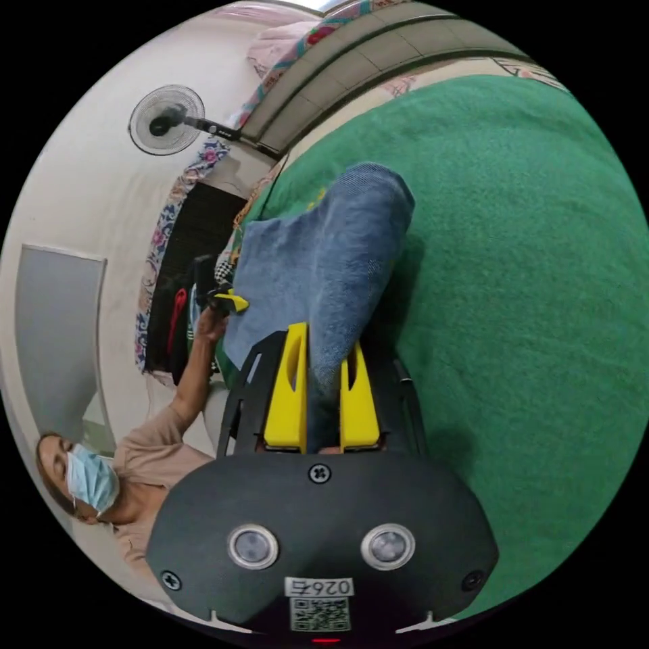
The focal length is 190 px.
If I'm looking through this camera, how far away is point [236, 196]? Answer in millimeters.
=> 1137 mm
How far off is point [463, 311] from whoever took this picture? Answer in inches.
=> 5.0 in
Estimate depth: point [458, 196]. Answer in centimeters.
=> 12.8 cm
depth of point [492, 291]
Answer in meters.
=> 0.108 m
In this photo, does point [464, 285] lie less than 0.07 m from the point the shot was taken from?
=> No
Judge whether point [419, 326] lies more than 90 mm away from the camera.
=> Yes
